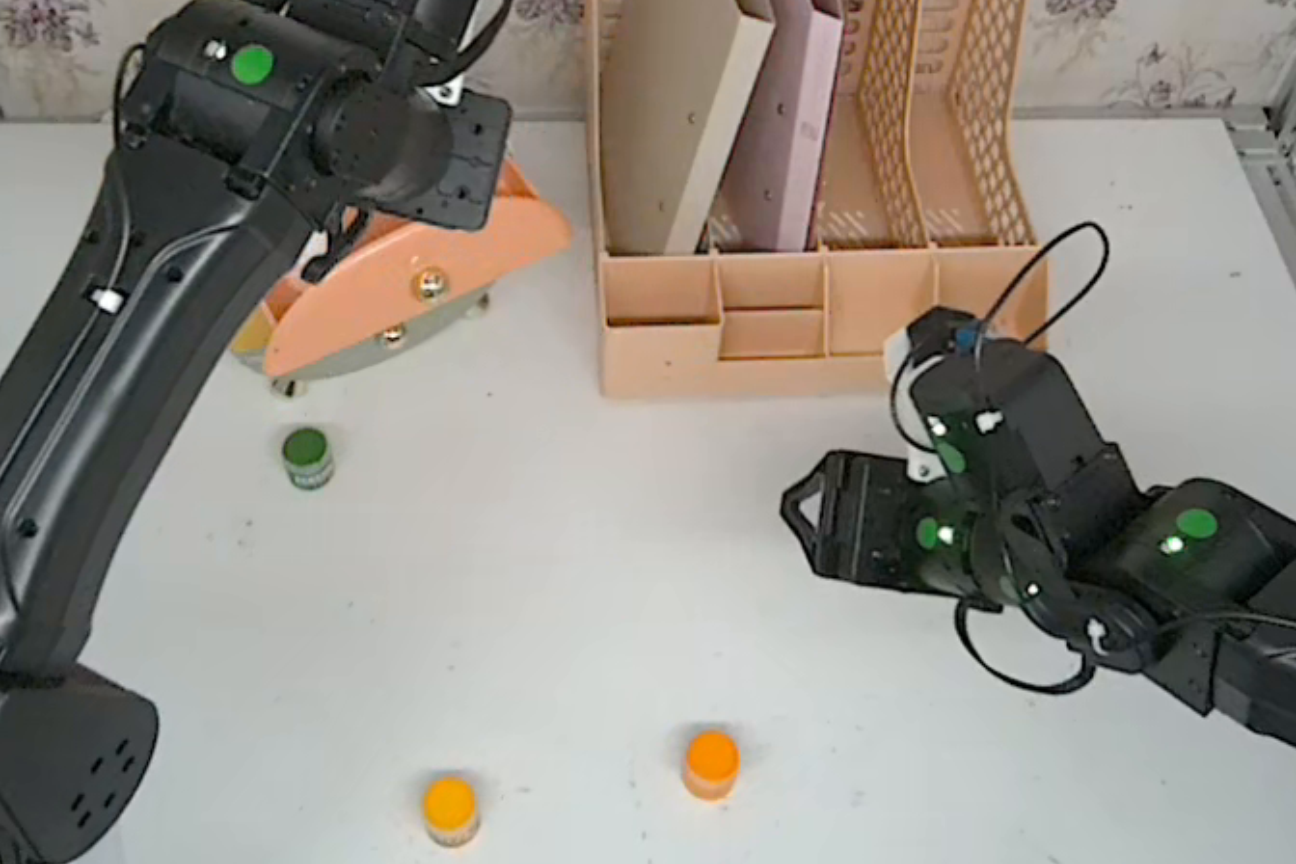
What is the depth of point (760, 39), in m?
0.873
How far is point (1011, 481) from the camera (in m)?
0.611
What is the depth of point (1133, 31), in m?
1.221
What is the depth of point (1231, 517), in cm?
56.9
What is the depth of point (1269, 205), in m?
1.194
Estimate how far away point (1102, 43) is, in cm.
122.9
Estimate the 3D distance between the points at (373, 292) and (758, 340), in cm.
32.5
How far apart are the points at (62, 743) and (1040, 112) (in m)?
1.033
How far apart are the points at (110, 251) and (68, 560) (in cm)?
12.8
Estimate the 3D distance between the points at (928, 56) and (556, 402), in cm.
45.5
